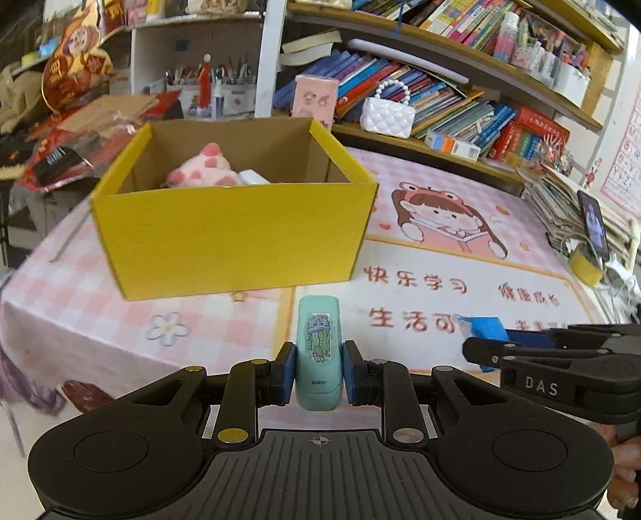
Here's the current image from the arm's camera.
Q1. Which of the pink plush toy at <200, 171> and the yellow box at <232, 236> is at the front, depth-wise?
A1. The yellow box.

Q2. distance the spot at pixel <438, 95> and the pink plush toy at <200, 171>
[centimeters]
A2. 63.3cm.

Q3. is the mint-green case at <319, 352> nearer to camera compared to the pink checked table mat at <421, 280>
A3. Yes.

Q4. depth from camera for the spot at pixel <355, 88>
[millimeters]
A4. 635mm.

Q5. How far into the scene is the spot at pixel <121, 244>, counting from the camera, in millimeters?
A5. 210mm.

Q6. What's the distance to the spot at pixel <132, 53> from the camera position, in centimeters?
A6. 52.5cm.

